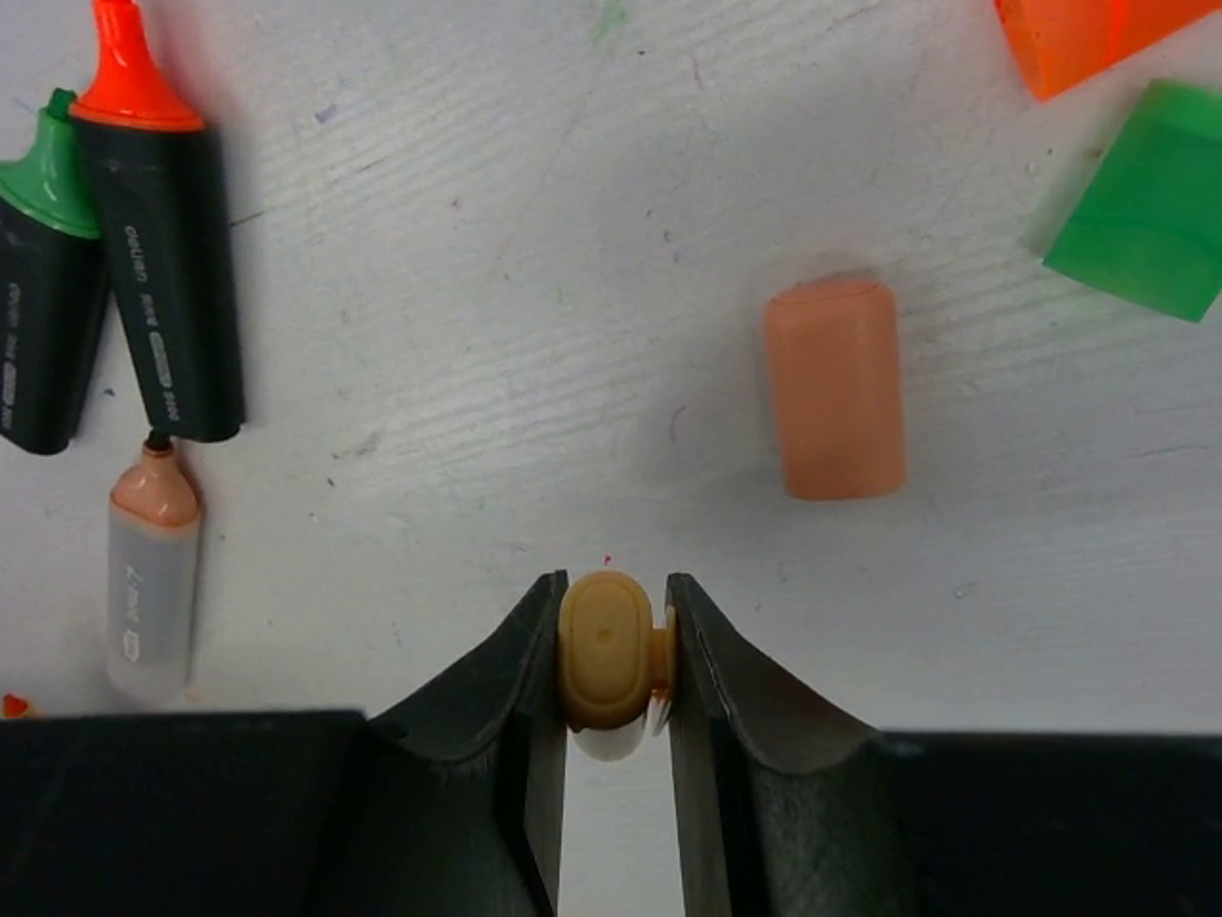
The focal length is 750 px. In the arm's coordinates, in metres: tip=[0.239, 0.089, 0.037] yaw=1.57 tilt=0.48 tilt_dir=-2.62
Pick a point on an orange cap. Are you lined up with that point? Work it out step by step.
Orange cap: at (128, 94)
Going straight down, the gripper lands at: (651, 494)
Gap right in the picture ≈ -0.104 m
Gap up in the picture ≈ 0.084 m
Picture right, in the arm's axes = (cos(yaw), sin(yaw)) = (cos(1.57), sin(1.57)) = (0.001, 1.000)
Picture up, in the arm's axes = (-sin(yaw), cos(yaw)) = (-1.000, 0.001)
Move = gap right · picture right + gap up · picture up = -0.104 · (0.001, 1.000) + 0.084 · (-1.000, 0.001) = (-0.084, -0.104) m
Goal = tip + move = (0.239, 0.089) + (-0.084, -0.104) = (0.155, -0.015) m
Distance to move = √((-0.084)² + (-0.104)²) = 0.134 m
Lined up (within 0.02 m)? 0.134 ≥ 0.02, so no
